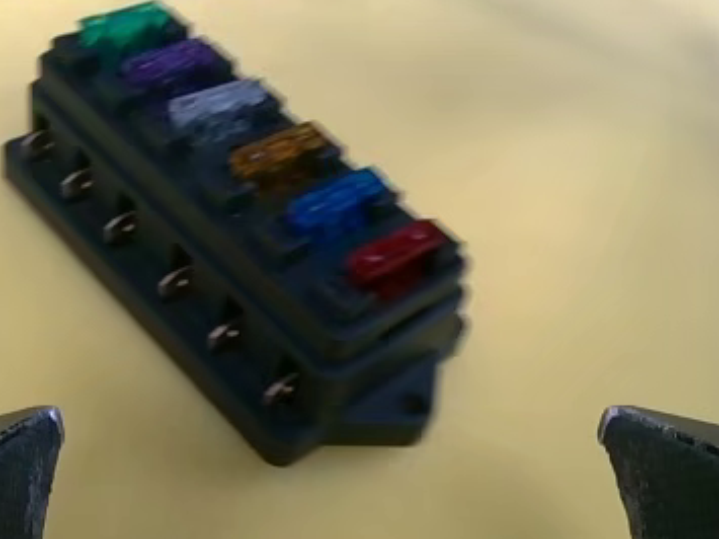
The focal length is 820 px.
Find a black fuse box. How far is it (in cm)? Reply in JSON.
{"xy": [270, 262], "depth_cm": 14.1}
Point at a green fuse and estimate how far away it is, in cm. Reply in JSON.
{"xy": [130, 29], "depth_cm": 17.0}
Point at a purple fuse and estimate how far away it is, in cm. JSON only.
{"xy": [189, 63], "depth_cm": 16.7}
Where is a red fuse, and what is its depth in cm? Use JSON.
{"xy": [387, 266], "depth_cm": 14.1}
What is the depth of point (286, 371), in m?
0.145
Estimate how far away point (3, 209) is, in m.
0.182
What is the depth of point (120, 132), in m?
0.157
